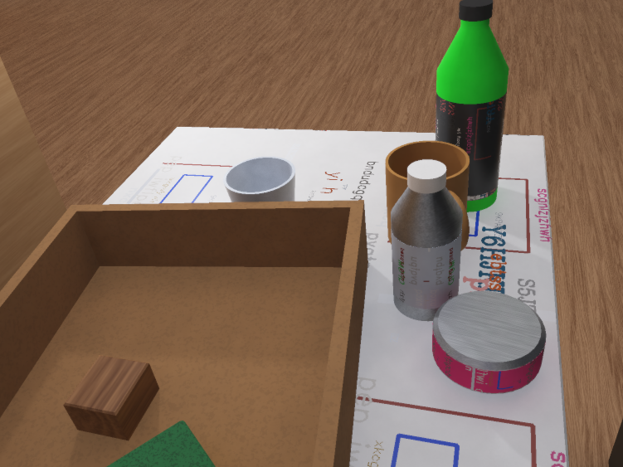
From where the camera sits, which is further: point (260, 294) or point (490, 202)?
point (490, 202)

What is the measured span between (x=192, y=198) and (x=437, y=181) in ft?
1.212

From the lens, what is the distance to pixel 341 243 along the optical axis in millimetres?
561

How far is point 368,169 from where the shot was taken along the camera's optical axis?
2.402 ft

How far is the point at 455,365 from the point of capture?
1.443 ft

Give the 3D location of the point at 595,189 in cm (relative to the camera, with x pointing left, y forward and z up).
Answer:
(-88.9, 183.3, 13.8)

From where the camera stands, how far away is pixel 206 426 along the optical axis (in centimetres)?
44.4

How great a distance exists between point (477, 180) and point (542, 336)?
0.712 ft

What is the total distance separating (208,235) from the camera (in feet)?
1.898

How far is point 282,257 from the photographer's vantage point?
582mm

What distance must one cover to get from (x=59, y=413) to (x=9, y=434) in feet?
0.127

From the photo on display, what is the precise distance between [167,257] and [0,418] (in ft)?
0.691

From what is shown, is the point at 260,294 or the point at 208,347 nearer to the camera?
the point at 208,347

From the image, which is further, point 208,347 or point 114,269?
point 114,269

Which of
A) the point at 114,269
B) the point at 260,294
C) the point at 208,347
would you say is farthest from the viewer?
the point at 114,269

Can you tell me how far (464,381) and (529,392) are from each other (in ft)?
0.163

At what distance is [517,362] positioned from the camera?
42.4cm

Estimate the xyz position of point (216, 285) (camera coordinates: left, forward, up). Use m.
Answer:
(0.095, 0.578, -0.052)

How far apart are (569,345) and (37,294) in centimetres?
119.7

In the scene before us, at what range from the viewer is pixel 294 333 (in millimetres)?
513

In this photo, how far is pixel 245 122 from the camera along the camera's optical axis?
2.518 meters

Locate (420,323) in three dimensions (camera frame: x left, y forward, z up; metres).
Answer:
(-0.095, 0.511, -0.079)

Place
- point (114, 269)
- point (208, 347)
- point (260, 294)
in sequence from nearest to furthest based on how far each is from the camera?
point (208, 347)
point (260, 294)
point (114, 269)
